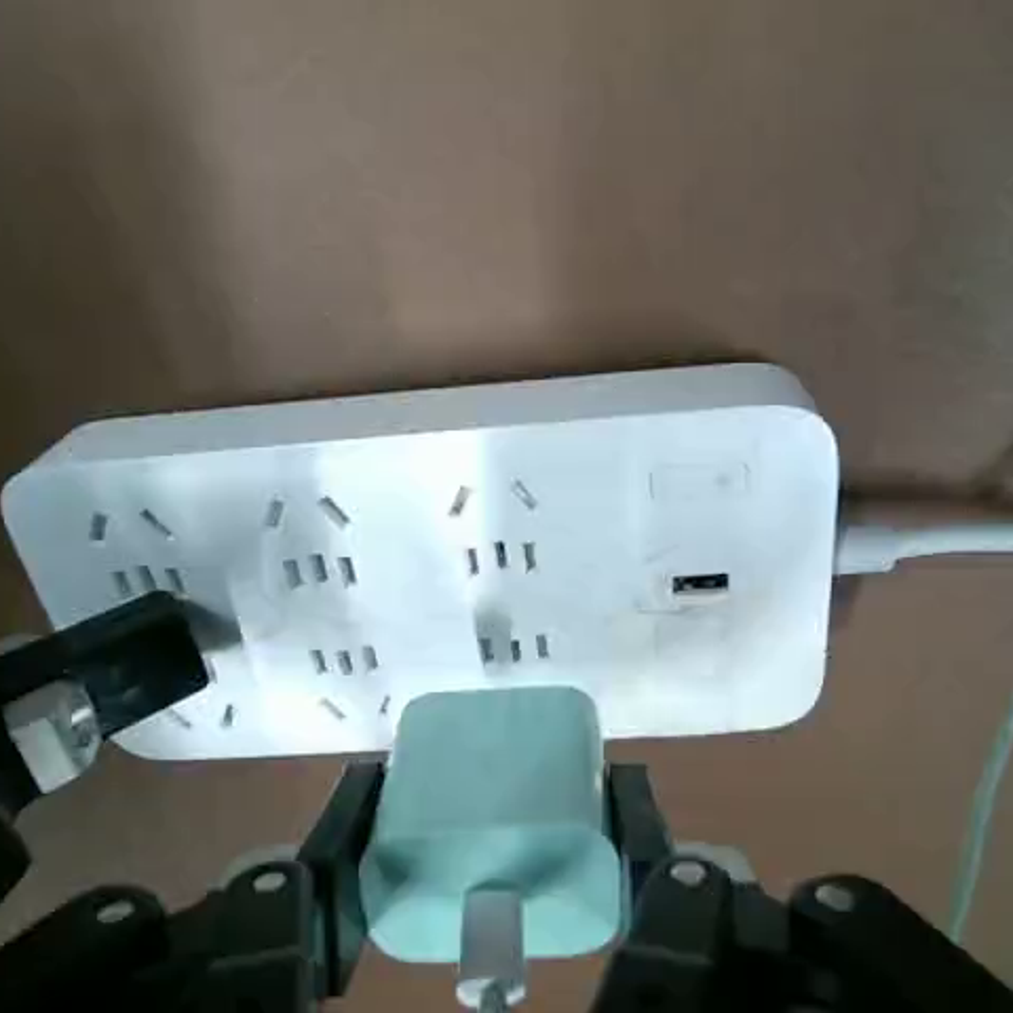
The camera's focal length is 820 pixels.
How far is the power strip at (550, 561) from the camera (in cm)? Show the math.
Physical size ≈ 18.1 cm
Endpoints: (43, 601), (832, 540)
Size in pixels = √((832 − 43)² + (601 − 540)²) = 791 px
Distance = focal length × physical size / size in pixels = 820 × 18.1 / 791 = 18.8 cm
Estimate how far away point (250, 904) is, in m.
0.101
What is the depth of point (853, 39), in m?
0.157
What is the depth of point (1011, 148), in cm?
16.6
